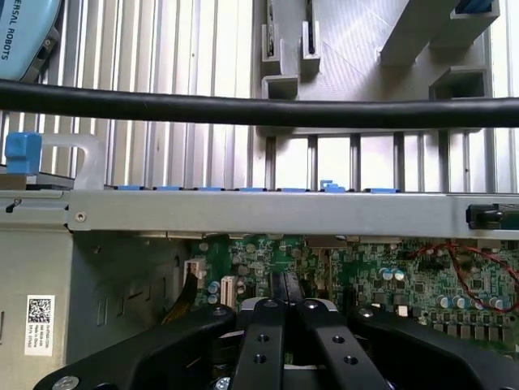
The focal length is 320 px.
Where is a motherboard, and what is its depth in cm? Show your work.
Pixel: (406, 276)
Opposite edges: (190, 251), (512, 304)
Size in the image = √((512 − 190)² + (304 − 251)²) = 326 px
Physical size ≈ 26.9 cm
Depth = focal length × physical size ÷ size in the image = 320 × 26.9 ÷ 326 = 26.4 cm
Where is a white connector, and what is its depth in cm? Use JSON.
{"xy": [228, 290], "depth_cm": 26.6}
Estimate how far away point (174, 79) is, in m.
0.315
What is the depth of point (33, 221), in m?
0.135
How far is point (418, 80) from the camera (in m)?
0.290
